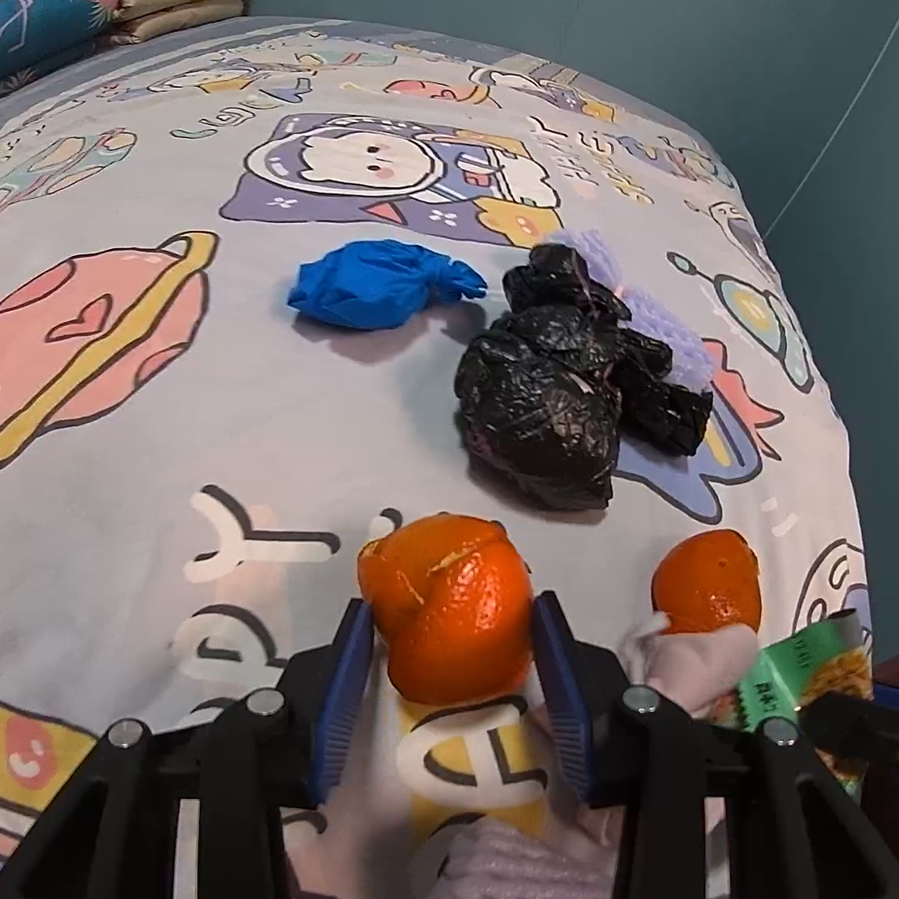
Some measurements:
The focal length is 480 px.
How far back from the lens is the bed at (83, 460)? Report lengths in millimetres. It's roughly 147mm from the lens.
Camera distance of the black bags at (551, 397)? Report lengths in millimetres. Roughly 166mm from the viewpoint.
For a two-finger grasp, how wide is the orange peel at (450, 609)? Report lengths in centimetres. Maybe 4.0cm.
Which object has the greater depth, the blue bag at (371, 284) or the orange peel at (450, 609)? The more distant is the blue bag.
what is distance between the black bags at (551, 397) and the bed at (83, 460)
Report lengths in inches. My estimate is 7.1in.
